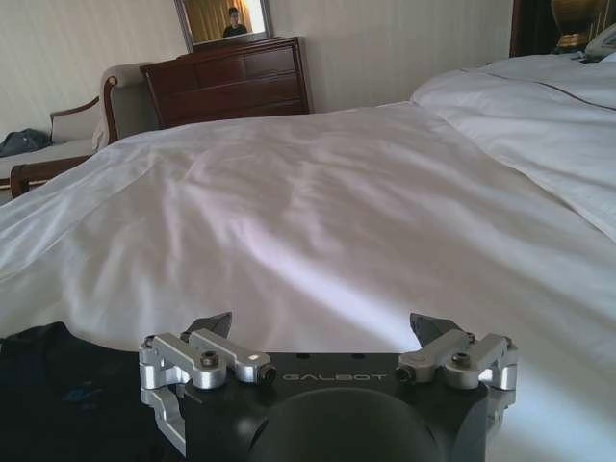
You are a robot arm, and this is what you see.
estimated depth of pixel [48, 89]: 329.1 cm
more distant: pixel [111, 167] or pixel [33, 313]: pixel [111, 167]
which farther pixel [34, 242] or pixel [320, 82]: pixel [320, 82]
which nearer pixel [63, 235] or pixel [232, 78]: pixel [63, 235]
